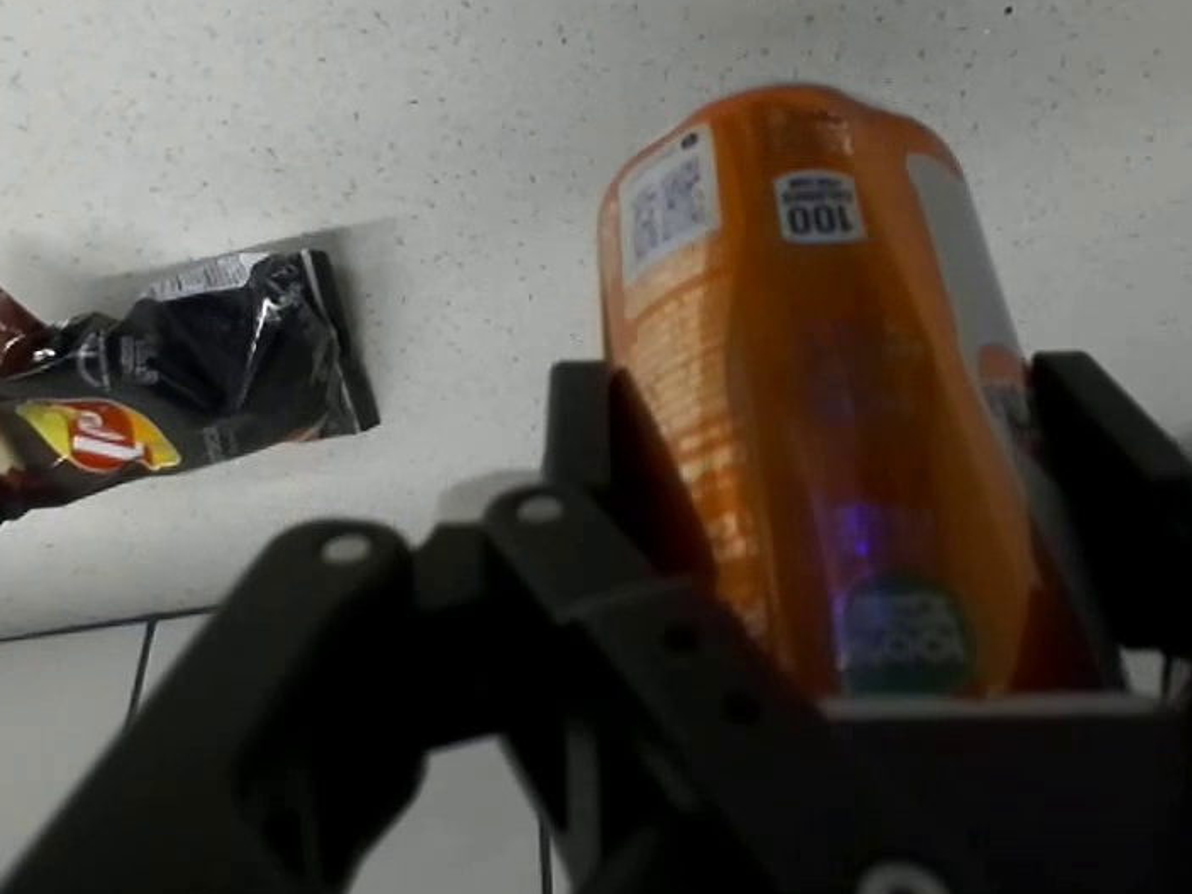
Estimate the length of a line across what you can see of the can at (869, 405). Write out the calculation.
Physical size ≈ 4.7 cm
Endpoints: (647, 474), (1023, 359)
Size in pixels = √((1023 − 647)² + (474 − 359)²) = 393 px
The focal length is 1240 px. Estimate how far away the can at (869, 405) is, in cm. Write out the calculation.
Depth = focal length × physical size / size in pixels = 1240 × 4.7 / 393 = 14.8 cm
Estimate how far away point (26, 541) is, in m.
0.597
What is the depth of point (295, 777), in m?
0.093
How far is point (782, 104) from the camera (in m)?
0.161
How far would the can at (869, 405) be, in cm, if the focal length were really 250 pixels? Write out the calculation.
Depth = focal length × physical size / size in pixels = 250 × 4.7 / 393 = 3.0 cm
